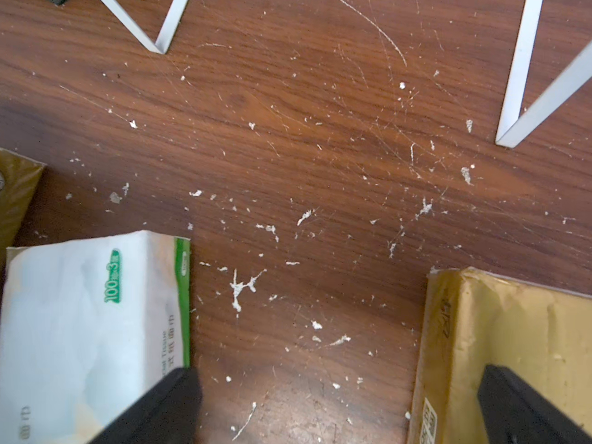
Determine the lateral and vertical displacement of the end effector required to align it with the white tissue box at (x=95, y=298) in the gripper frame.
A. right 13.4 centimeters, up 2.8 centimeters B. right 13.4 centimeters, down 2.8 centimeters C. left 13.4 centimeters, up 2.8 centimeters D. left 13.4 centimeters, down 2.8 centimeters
D
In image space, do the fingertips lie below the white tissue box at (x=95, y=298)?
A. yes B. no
A
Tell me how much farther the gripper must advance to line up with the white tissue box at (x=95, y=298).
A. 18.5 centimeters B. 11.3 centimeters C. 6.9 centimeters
C
